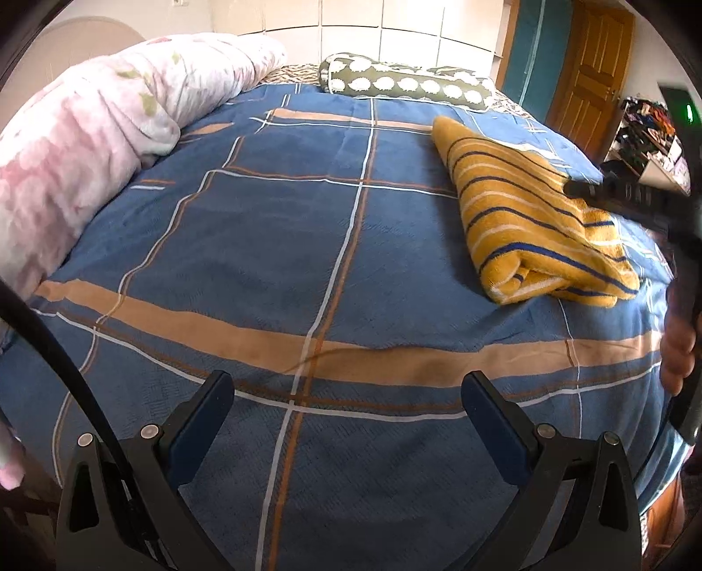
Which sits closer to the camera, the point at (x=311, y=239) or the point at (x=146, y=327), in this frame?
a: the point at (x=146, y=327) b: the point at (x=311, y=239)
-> a
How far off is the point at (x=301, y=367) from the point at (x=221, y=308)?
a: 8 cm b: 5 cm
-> a
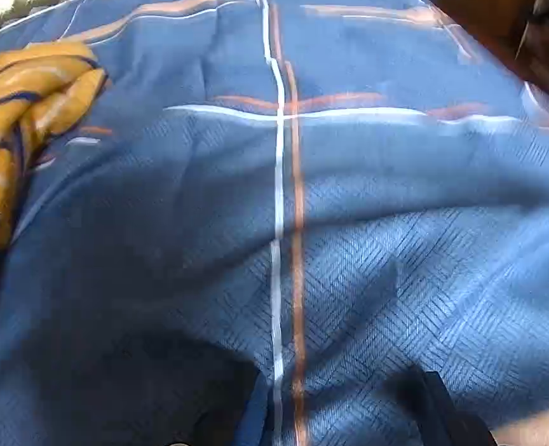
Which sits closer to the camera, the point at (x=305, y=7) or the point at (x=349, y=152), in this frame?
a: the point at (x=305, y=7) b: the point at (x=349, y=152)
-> b
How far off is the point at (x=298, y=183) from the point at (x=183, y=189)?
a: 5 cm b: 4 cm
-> a
